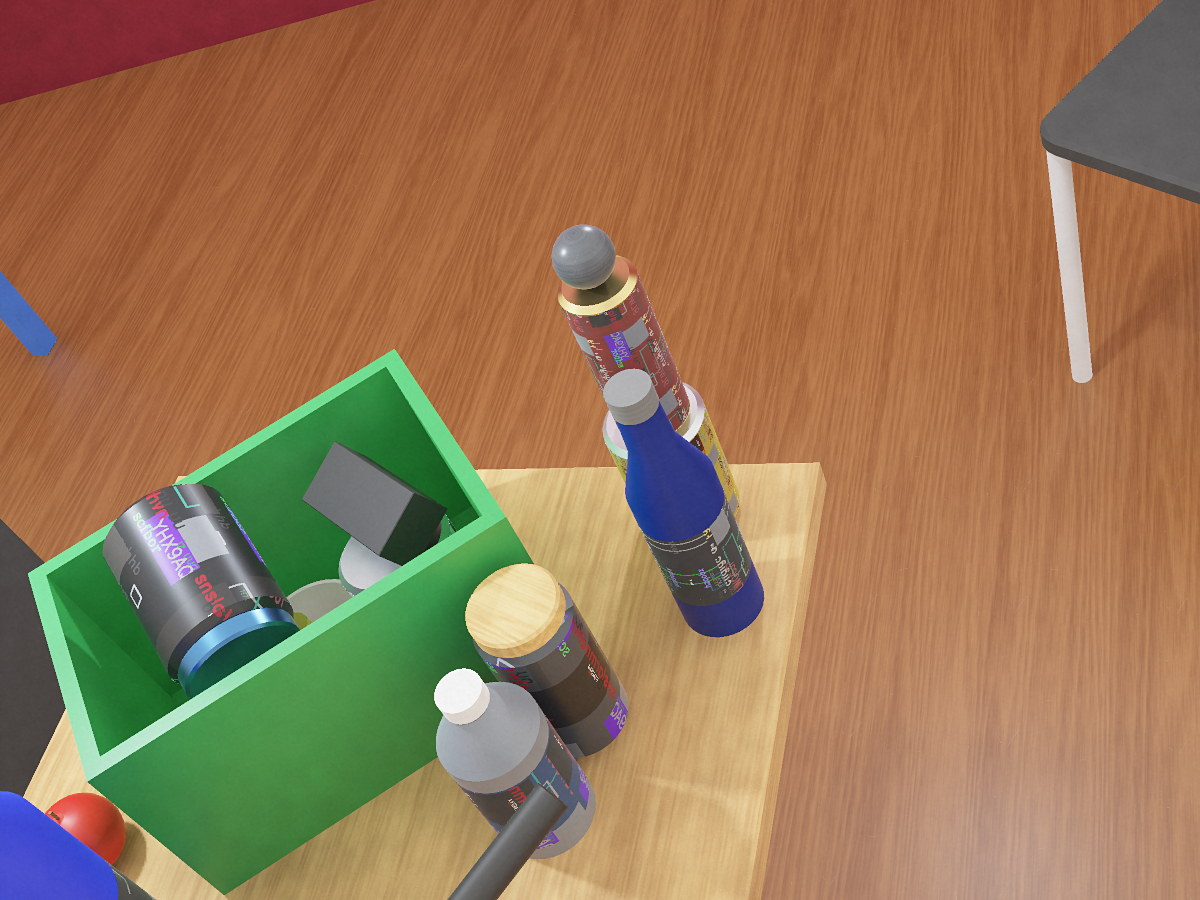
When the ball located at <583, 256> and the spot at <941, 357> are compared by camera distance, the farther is the spot at <941, 357>.
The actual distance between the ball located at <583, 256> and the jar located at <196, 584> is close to 32 cm.
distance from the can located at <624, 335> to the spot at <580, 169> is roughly 195 cm
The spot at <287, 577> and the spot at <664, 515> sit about 35 cm from each other.
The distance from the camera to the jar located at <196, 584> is 93 cm.
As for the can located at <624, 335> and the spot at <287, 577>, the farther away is the spot at <287, 577>.
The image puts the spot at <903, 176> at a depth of 253 cm.
